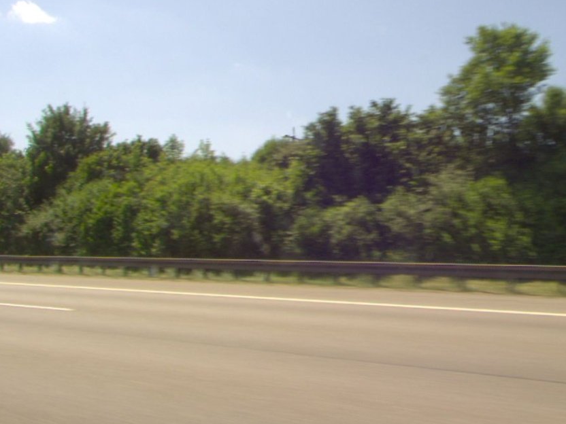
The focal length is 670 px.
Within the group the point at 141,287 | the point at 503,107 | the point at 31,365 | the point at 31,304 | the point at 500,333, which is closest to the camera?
the point at 31,365

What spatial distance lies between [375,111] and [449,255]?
8.49 meters

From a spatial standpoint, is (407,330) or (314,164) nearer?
(407,330)

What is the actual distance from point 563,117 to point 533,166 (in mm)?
2523

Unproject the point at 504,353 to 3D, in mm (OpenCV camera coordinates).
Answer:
(2803, 1722, 8145)

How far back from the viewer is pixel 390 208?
24.8m

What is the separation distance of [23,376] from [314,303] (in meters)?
7.95

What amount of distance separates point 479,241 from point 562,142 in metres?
5.97

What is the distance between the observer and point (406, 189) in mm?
26499

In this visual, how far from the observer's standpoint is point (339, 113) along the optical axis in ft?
94.4

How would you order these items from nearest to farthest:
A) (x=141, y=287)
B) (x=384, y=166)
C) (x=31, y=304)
(x=31, y=304) → (x=141, y=287) → (x=384, y=166)

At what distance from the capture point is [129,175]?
35.8 m

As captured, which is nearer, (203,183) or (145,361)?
(145,361)

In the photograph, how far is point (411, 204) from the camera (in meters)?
25.2

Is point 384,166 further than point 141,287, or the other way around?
point 384,166

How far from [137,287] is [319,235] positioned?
902cm

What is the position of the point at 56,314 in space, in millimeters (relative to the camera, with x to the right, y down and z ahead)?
(-4251, 1882, 13196)

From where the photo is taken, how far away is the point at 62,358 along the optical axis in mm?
8467

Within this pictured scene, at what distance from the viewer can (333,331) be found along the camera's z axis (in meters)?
10.4

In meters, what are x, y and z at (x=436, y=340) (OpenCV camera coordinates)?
(2.19, 1.76, 9.28)

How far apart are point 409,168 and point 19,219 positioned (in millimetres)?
24297

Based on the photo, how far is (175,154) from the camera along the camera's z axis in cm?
3689

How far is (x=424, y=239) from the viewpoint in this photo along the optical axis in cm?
2464
